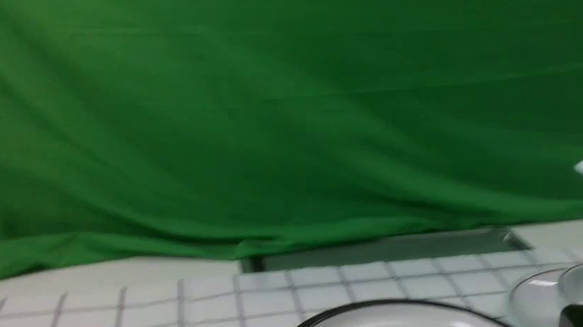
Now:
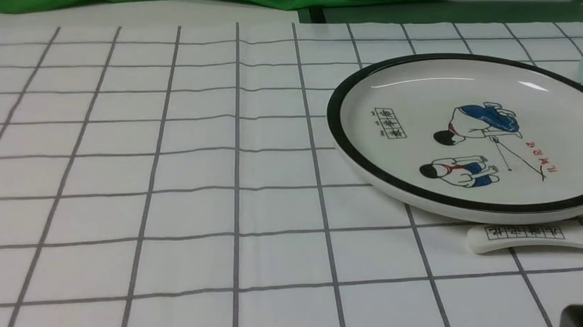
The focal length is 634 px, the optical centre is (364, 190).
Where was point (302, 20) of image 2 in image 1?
[243, 269]
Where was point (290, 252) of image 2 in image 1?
out of view
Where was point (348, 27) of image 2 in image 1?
[288, 274]
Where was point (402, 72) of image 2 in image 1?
[339, 322]
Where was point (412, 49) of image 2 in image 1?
[348, 293]
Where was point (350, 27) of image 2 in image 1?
[289, 273]
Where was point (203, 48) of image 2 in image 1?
[147, 310]
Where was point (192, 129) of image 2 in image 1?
out of view
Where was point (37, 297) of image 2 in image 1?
out of view
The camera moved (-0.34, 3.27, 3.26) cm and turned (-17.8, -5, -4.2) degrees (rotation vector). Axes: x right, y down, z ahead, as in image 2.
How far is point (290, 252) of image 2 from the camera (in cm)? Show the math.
Same point in image 1: out of view, so can't triangulate
Depth by eye ~ 31.9 cm
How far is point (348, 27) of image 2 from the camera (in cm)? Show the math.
Same point in image 1: (288, 274)
Lens distortion: small
Without the rotation = (288, 274) rotated by (17.8, 5, 4.2) degrees = (345, 72)
Disparity in y = 72 - 27 = 45 px
Pixels from centre = 72 - 190 = -118 px
Depth = (focal length * move down - pixels from centre * move ahead) / disparity = (634 * 3.27 - (-118) * 3.26) / 45 = (2073.18 - (-384.68)) / 45 = 2457.86 / 45 = 54.6 cm
